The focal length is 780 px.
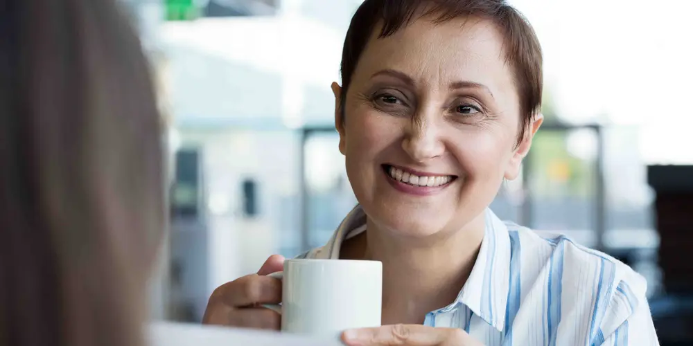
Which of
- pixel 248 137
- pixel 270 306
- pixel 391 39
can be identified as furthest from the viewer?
pixel 248 137

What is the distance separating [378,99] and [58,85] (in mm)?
774

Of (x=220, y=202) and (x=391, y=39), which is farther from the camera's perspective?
(x=220, y=202)

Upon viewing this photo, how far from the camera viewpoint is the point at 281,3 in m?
7.74

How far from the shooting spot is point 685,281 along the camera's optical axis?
1926 mm

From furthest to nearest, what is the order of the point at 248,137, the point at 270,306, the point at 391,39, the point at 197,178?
the point at 248,137, the point at 197,178, the point at 391,39, the point at 270,306

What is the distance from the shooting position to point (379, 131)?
3.56 ft

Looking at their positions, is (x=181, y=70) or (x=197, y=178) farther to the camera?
(x=181, y=70)

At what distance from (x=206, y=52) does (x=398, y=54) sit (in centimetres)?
730

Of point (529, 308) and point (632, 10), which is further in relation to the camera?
point (632, 10)

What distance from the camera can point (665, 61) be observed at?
6.73 meters

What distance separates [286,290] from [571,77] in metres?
6.52

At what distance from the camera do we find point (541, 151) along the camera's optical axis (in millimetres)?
6910

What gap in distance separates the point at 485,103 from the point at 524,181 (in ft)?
19.5

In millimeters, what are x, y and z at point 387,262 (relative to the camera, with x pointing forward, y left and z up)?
(1191, -62, -138)

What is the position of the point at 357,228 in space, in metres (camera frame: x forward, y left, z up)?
(1.36, -0.02, -0.10)

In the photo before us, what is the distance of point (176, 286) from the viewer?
6.00 metres

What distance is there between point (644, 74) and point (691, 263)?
17.4 ft

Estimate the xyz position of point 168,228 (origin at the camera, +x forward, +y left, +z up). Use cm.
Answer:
(43, 10, -3)

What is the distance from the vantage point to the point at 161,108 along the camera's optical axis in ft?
1.38

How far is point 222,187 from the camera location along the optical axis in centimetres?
789

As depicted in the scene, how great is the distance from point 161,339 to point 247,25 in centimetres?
756

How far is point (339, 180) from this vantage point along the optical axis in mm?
7418
